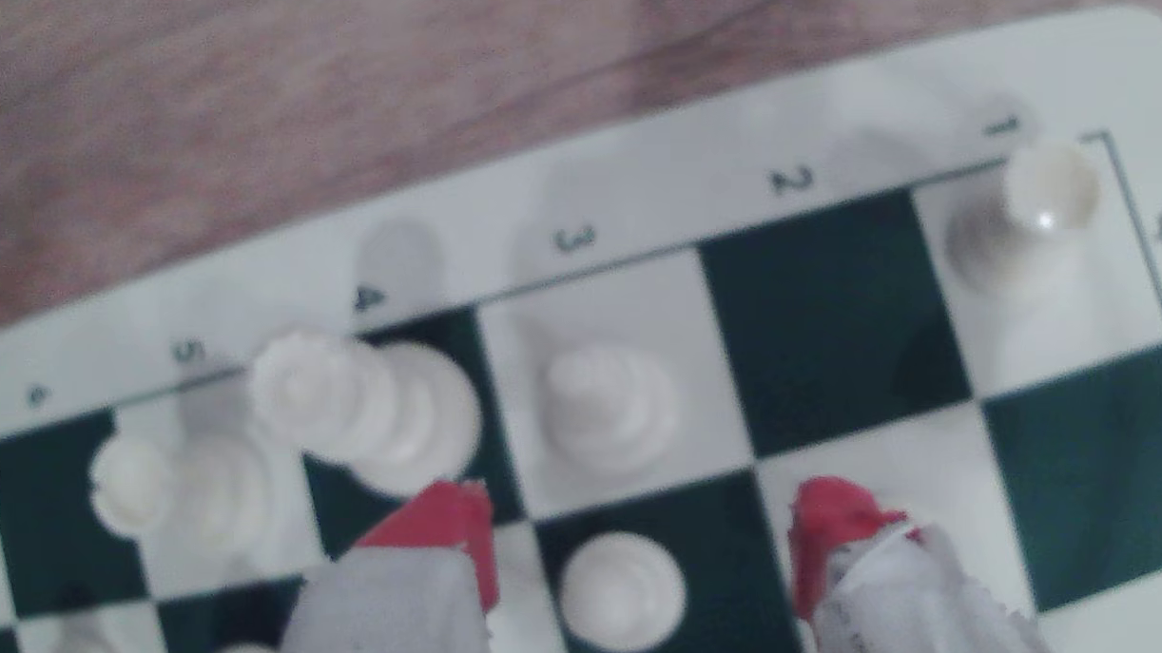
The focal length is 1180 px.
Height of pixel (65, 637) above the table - 0.0 centimeters.
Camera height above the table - 19.0 centimeters.
